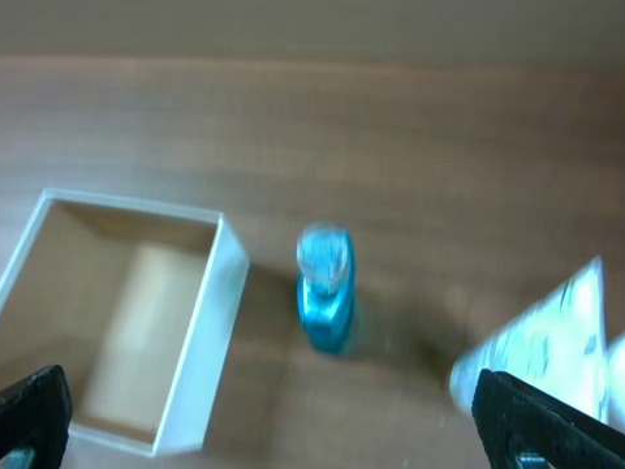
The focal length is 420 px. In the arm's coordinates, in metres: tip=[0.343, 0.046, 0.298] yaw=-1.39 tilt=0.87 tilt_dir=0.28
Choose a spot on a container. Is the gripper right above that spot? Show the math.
Container: pixel (113, 304)
Spot straight below the gripper: (324, 418)
Gap right in the image ≈ -0.221 m
Gap up in the image ≈ 0.111 m
Image right, in the arm's axes = (cos(yaw), sin(yaw)) = (cos(-1.39), sin(-1.39)) = (0.180, -0.984)
Image up, in the arm's axes = (-sin(yaw), cos(yaw)) = (0.984, 0.180)
Move = gap right * image right + gap up * image up = -0.221 * (0.180, -0.984) + 0.111 * (0.984, 0.180) = (0.069, 0.237) m
New position = tip + move = (0.343, 0.046) + (0.069, 0.237) = (0.412, 0.283) m
Distance to move = sqrt(0.069^2 + 0.237^2) = 0.247 m
Lined up (within 0.02 m)? 0.247 >= 0.02, so no
